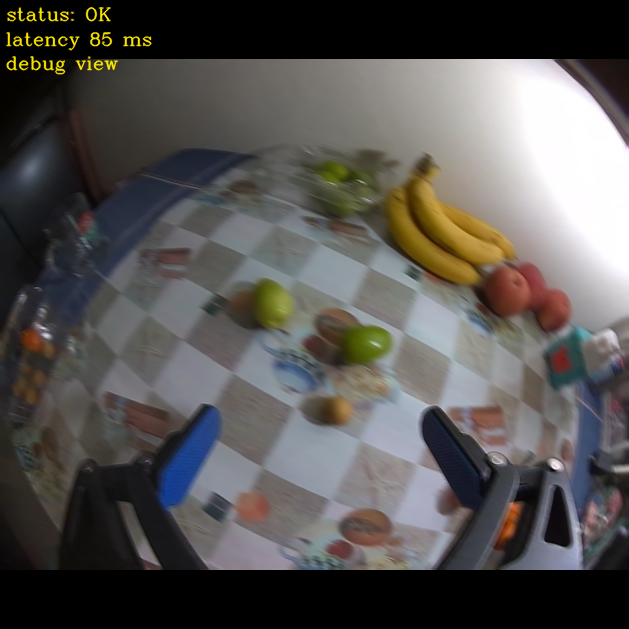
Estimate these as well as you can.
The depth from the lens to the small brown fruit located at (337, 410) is 190 mm.
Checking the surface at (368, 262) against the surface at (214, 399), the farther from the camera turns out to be the surface at (368, 262).
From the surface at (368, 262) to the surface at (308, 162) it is 236 mm.
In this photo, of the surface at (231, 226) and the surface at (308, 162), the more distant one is the surface at (308, 162).
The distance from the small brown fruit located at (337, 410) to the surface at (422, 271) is 216 mm.
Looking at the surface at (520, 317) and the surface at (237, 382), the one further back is the surface at (520, 317).
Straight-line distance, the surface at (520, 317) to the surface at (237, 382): 423 mm.
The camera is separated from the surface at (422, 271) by 293 mm.
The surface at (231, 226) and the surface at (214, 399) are 224 mm apart.
